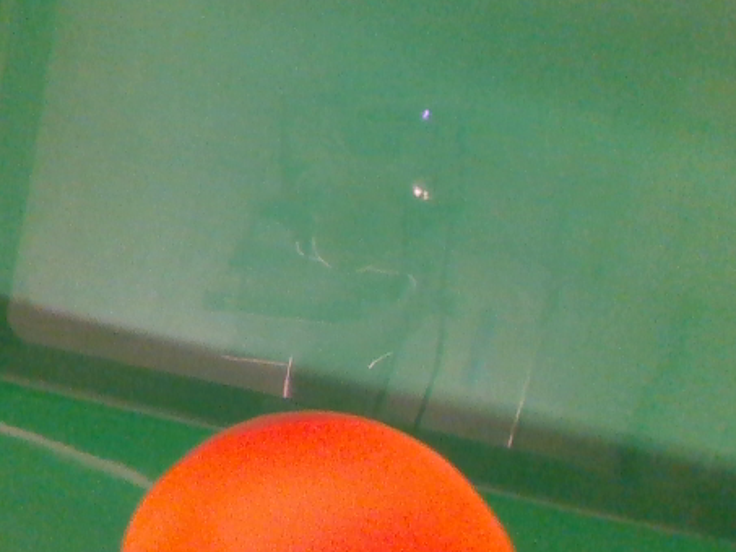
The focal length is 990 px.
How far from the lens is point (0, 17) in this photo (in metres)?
0.374

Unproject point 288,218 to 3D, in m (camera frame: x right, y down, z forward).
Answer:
(-0.031, -0.023, 0.390)

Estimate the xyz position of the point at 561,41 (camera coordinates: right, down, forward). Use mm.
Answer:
(72, -88, 378)

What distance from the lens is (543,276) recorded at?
39.4 cm

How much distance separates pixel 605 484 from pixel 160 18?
25.5cm

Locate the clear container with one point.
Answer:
(413, 221)

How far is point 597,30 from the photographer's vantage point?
377 millimetres

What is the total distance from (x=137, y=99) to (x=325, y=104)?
0.073 metres

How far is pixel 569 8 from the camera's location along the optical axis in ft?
1.233

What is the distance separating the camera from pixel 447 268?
394 millimetres

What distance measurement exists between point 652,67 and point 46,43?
0.230 metres

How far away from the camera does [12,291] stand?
0.395 meters

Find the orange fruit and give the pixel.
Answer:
[319,538]

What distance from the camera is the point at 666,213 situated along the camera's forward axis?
0.390m

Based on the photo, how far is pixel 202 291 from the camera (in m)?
0.395

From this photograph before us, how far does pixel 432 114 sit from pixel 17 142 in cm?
16.3
